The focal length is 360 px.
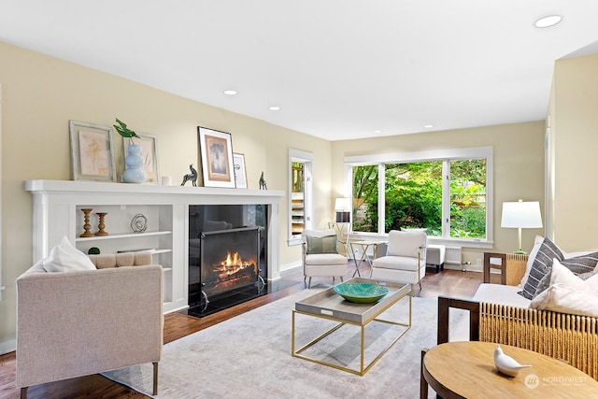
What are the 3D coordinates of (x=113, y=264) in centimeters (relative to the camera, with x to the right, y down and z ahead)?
(-146, 51, 286)

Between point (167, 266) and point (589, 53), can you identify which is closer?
point (589, 53)

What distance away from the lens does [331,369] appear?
2605mm

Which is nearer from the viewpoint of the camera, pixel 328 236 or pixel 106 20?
pixel 106 20

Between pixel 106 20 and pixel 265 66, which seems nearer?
pixel 106 20

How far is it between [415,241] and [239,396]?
3.57m

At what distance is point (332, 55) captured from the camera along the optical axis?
3.17 m

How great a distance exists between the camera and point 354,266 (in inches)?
261

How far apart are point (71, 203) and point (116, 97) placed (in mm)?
1224

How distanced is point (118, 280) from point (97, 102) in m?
2.18

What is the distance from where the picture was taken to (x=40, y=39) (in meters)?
2.88

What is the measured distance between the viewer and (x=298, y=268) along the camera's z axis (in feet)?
20.8

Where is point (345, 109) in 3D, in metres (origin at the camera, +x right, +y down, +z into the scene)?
(0.64, -1.24, 5.05)

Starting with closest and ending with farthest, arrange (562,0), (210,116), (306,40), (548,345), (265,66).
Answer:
(548,345) → (562,0) → (306,40) → (265,66) → (210,116)

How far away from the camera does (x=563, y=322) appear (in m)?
1.77

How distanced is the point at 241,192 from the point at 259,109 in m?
1.20

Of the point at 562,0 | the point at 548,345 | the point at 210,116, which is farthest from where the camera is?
the point at 210,116

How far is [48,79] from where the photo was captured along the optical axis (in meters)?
3.20

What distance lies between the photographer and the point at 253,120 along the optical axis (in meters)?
5.53

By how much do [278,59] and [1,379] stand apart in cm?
319

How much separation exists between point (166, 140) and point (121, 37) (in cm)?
152

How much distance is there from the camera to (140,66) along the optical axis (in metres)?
3.46

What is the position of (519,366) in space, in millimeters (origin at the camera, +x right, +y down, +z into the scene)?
(874, 664, 1447)
